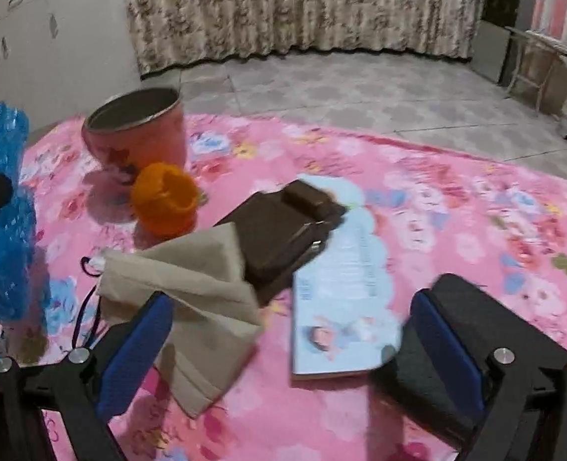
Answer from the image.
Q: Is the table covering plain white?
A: No, it isn't
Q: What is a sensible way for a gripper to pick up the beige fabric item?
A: Pinch a raised fold
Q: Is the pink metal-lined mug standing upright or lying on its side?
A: The mug is standing upright.
Q: how far apart the pale blue booklet @ (344, 276) and the beige crumpled cloth @ (198, 280)
[cm]
A: I'd say 7.8 centimeters.
Q: Camera-to-pale blue booklet @ (344, 276) range (cm)?
A: The camera is 16.6 centimeters from the pale blue booklet @ (344, 276).
Q: Would you say the black flat case @ (488, 325) or the point @ (164, 200) is farther from the camera?
A: The point @ (164, 200) is further away.
